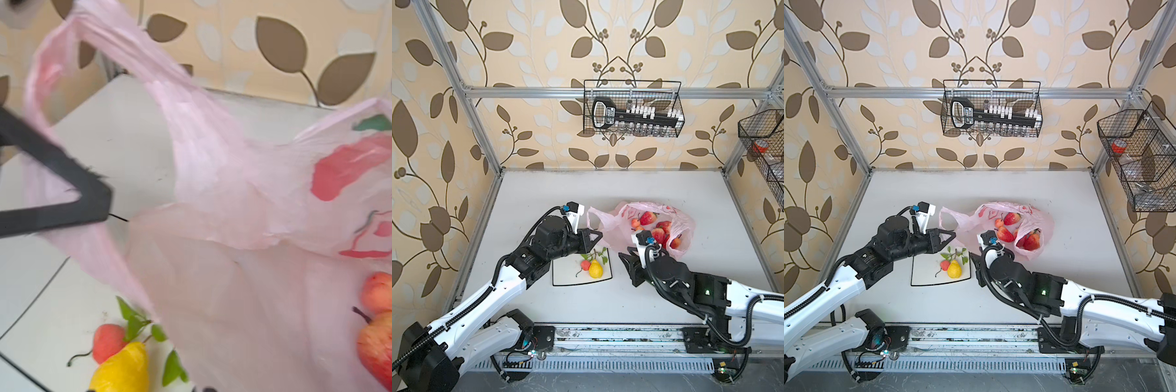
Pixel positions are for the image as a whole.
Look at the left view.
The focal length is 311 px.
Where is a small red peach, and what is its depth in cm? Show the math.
Position in the image: (108, 340)
Edge pixels: (92, 351), (124, 328)
Size in the image = √((124 − 92)² + (351 − 328)²) = 39 px
Physical size ≈ 3.7 cm
Distance = focal length × physical size ÷ size in the image = 311 × 3.7 ÷ 39 = 29.5 cm
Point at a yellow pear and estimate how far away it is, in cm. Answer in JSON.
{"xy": [120, 383], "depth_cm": 25.6}
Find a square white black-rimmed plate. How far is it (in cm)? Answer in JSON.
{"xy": [41, 343], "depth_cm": 35.6}
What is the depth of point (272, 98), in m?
0.612
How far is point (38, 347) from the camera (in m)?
0.354
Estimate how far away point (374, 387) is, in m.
0.276
